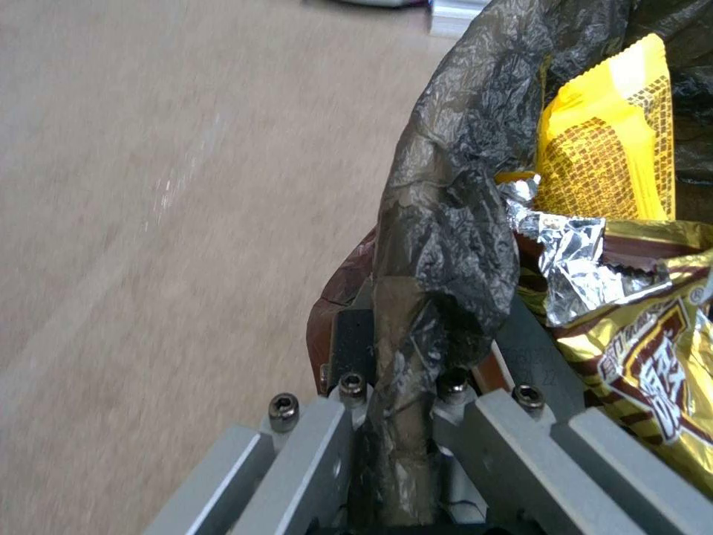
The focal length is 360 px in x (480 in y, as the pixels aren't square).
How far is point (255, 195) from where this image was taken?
1.950ft

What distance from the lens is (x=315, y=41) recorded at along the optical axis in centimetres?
87.4

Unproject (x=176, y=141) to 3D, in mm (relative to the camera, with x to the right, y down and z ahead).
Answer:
(-324, -175, 652)

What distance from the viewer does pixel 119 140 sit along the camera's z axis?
0.64m

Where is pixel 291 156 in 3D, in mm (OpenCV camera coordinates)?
(-115, -154, 652)

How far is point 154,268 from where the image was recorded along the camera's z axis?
50.6 centimetres

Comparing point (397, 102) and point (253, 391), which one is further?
point (397, 102)

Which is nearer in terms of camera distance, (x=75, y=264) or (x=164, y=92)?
(x=75, y=264)

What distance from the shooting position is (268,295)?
49.9 centimetres

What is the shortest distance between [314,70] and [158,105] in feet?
1.07

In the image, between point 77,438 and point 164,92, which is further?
point 164,92

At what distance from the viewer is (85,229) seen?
1.748 ft

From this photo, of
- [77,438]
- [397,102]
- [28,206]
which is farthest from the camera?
[397,102]

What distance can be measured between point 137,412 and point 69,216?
298mm

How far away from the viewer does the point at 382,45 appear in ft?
2.88

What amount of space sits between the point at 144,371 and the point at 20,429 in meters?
0.12

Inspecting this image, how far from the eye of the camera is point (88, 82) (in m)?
0.73

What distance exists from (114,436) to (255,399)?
5.85 inches

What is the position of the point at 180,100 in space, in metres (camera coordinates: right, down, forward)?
(-0.351, -0.255, 0.719)

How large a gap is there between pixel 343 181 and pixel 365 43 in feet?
1.31

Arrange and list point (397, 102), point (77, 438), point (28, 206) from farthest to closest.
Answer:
point (397, 102)
point (28, 206)
point (77, 438)

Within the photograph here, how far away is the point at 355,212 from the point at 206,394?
0.30 meters

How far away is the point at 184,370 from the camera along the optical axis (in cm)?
43.5
